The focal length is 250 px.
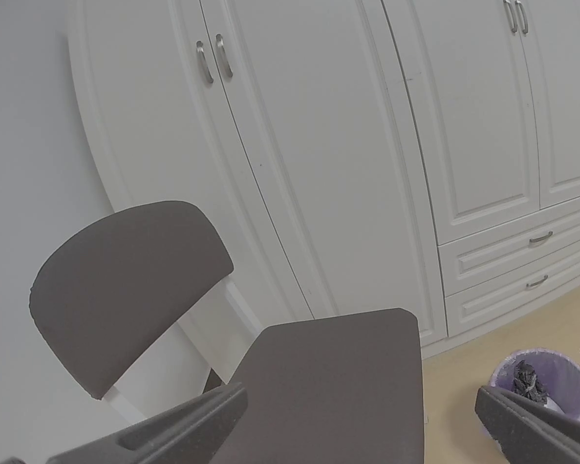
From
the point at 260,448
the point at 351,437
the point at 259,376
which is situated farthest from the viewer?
the point at 259,376

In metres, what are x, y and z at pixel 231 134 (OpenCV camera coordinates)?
(-0.138, -0.222, 0.580)

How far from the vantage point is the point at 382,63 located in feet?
1.661

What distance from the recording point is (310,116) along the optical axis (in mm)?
557

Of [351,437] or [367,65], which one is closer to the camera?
[351,437]

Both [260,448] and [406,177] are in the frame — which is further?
[406,177]

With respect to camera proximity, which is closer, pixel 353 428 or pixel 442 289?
pixel 353 428

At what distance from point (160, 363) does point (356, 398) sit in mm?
798

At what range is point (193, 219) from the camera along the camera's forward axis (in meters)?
0.537

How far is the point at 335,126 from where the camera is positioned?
558 millimetres

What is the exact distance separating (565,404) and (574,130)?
84.1 cm

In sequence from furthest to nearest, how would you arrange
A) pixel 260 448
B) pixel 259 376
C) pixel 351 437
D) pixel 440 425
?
pixel 440 425 → pixel 259 376 → pixel 260 448 → pixel 351 437

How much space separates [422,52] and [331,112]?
0.889ft

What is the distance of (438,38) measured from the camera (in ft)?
1.540

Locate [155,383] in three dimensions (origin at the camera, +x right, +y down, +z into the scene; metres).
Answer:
(-0.494, 0.493, 0.765)

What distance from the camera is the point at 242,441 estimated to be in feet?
1.056

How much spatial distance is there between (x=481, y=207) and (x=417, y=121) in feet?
1.009

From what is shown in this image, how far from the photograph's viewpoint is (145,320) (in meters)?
0.377

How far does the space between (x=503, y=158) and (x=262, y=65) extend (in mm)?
663

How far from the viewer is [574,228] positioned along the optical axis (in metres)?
0.549

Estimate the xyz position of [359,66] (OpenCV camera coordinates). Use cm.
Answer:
(13.6, -38.2, 51.4)

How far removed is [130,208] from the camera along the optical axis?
0.437m

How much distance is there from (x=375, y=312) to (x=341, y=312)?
0.742 feet
